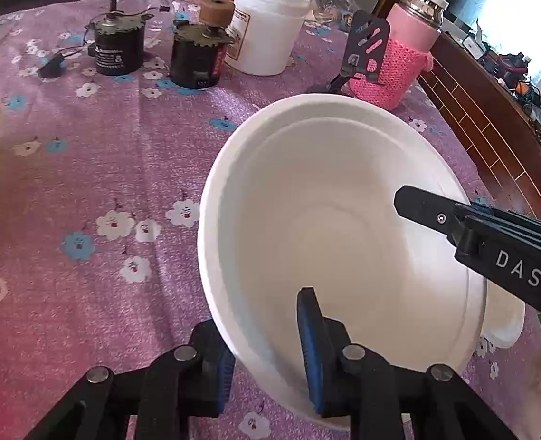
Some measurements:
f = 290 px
The surface at (450, 101) is farther from the camera than the surface at (418, 235) by 70 cm.
The real-world distance between the surface at (418, 235) and the surface at (450, 101) is approximately 101 cm.
The camera depth at the surface at (169, 255) is 18 cm.
